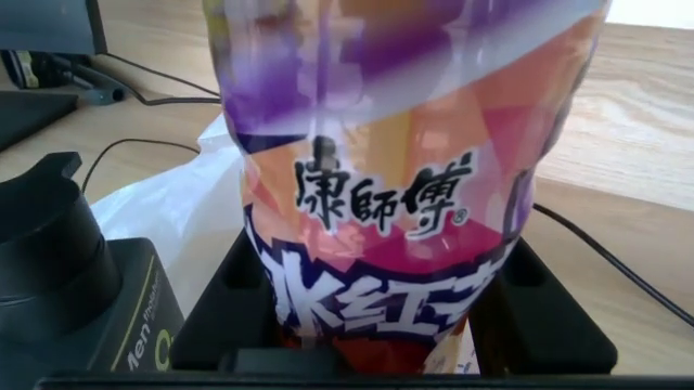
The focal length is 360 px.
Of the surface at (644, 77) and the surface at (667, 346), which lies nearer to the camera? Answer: The surface at (667, 346)
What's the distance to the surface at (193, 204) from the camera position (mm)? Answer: Approximately 186 mm
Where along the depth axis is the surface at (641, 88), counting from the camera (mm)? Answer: Approximately 292 mm
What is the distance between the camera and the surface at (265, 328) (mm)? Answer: Approximately 73 mm
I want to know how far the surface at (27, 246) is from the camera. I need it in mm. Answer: Approximately 80 mm
